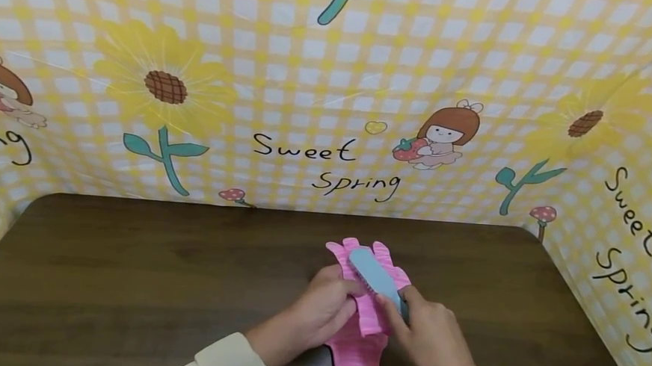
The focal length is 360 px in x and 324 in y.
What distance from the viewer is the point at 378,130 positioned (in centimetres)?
53.0

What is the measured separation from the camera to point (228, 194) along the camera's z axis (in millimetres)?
669

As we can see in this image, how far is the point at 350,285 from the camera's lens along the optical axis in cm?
48.4

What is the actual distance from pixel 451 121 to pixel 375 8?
0.239m

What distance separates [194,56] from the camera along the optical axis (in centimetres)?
41.3

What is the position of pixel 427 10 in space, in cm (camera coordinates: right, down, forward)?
(11.1, -21.1, 38.8)

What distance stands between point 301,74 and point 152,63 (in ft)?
0.613

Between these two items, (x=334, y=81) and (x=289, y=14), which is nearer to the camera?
(x=289, y=14)

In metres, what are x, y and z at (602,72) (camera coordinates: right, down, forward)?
(0.370, -0.166, 0.493)

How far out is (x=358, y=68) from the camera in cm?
43.5

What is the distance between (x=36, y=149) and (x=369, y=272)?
575 mm

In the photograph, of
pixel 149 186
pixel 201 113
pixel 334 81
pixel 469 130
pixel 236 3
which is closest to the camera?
pixel 236 3

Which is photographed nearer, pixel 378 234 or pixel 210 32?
pixel 210 32

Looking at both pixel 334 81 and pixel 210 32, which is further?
pixel 334 81

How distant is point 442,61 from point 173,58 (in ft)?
1.087

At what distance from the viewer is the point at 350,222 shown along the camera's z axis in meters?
0.769

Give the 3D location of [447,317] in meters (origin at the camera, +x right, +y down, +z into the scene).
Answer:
(0.140, 0.171, 0.447)

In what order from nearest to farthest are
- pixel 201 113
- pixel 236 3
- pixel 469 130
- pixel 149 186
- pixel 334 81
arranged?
pixel 236 3, pixel 334 81, pixel 201 113, pixel 469 130, pixel 149 186

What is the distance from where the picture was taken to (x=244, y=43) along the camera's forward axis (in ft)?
1.301

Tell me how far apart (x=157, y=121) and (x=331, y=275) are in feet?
1.141

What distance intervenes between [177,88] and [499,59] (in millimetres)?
420

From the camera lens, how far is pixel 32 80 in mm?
437

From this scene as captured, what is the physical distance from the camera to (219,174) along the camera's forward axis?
0.617 m
